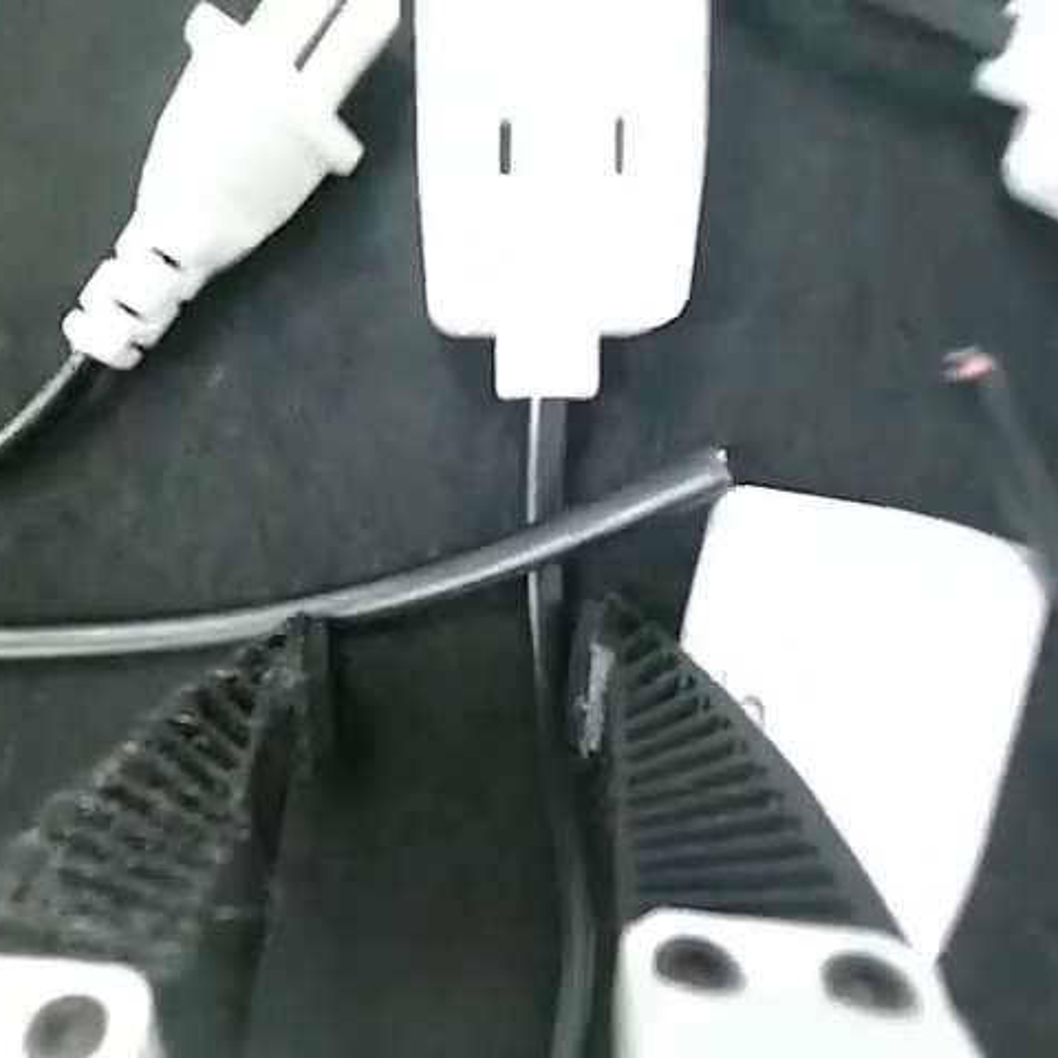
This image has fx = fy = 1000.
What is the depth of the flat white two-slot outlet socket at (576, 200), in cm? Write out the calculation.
Physical size ≈ 3.0 cm
Opposite edges: (419, 200), (699, 200)
Size in the image = 699 - 419 = 280 px
Distance from the camera = focal length × physical size / size in the image = 1000 × 3.0 / 280 = 10.7 cm
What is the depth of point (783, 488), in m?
0.123
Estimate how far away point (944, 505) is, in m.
0.123
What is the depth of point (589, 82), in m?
0.104
